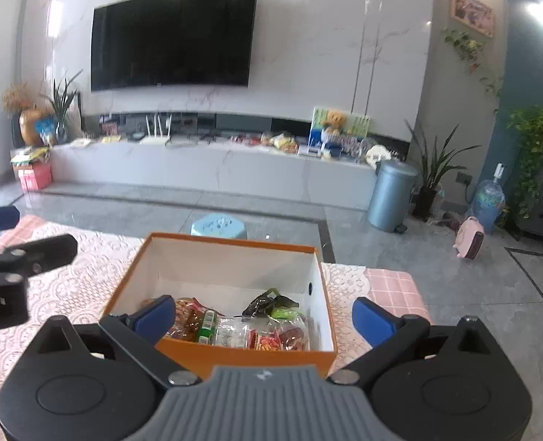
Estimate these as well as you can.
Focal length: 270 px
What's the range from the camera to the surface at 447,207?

6.5 feet

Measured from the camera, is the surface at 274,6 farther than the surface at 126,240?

yep

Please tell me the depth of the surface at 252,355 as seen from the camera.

0.9 feet

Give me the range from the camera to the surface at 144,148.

5.4 feet

